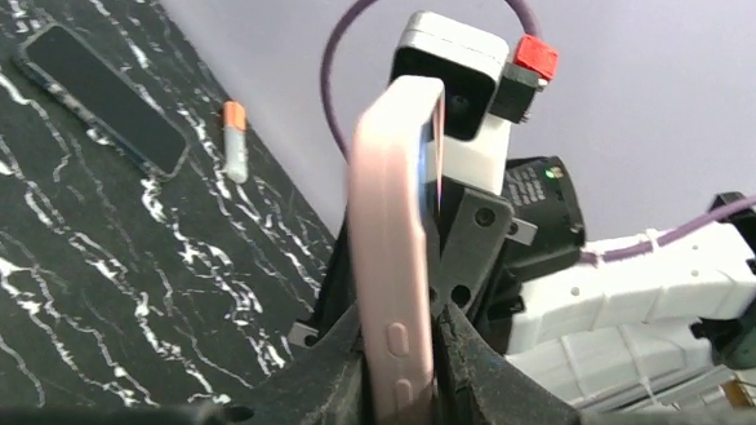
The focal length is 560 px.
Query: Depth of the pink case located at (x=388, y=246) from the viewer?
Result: 9.1 centimeters
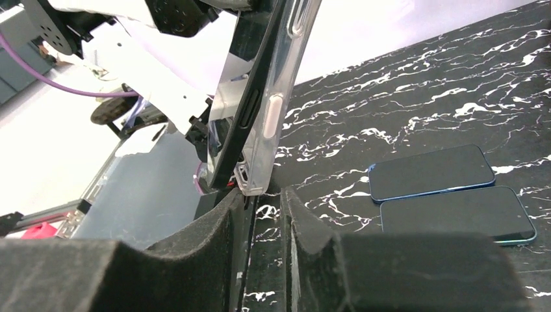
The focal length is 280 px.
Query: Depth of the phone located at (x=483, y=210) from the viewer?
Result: 31.5 centimeters
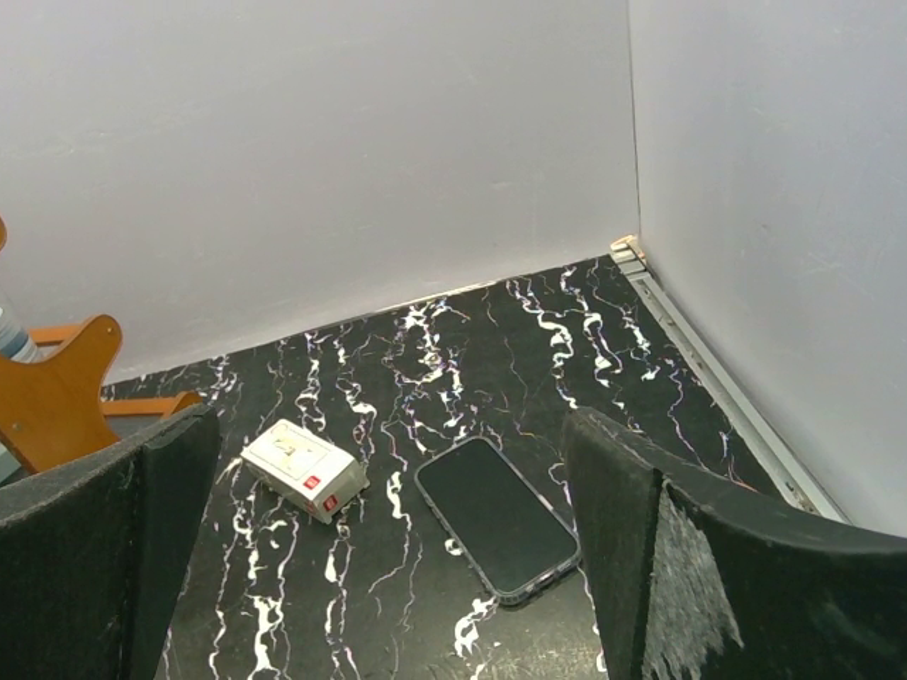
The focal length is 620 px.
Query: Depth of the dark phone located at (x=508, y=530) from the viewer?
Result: 46.7 centimeters
